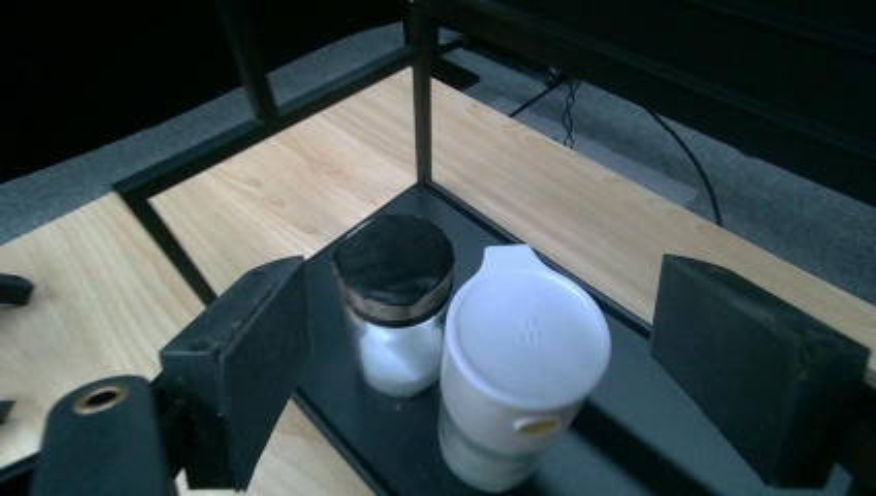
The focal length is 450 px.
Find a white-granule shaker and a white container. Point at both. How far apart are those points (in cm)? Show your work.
White-granule shaker: at (393, 255), depth ≈ 21.2 cm
White container: at (527, 342), depth ≈ 16.0 cm
Offset in the image plane ≈ 6.1 cm
Depth offset = 21.2 - 16.0 = 5.2 cm
Straight-line distance = √(offset in the image plane² + depth offset²) = √(6.1² + 5.2²) = 8.0 cm
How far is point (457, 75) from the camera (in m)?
1.689
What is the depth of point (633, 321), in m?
0.309
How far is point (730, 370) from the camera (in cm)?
7.3
